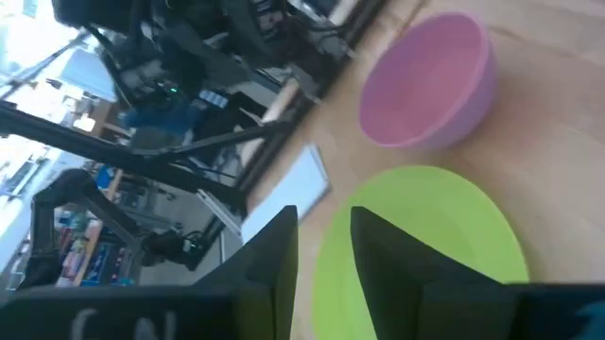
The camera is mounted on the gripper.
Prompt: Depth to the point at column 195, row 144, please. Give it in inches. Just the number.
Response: 24.5

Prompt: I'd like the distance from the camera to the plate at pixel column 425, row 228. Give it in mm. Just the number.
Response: 316

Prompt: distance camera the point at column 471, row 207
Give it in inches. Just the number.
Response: 10.9

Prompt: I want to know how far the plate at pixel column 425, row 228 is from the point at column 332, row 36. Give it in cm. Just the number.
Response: 40.9

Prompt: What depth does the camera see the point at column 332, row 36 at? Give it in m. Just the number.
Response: 0.572

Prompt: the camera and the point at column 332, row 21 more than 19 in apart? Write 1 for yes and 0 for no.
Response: 1

